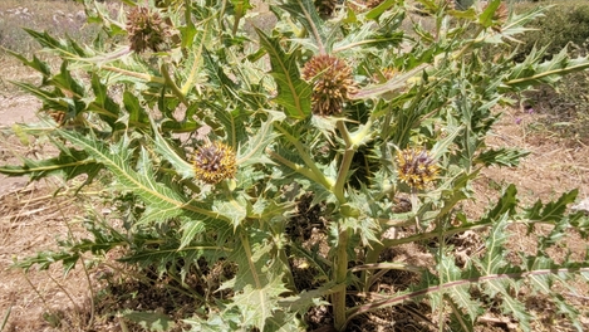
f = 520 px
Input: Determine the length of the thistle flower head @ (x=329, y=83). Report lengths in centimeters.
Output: 8.1 cm.
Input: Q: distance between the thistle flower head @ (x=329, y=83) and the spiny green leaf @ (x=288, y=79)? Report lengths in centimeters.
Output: 8.9 cm.
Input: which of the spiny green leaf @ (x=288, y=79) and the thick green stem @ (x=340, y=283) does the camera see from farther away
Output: The thick green stem.
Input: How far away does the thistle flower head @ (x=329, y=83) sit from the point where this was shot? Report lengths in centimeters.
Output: 67.8 cm.
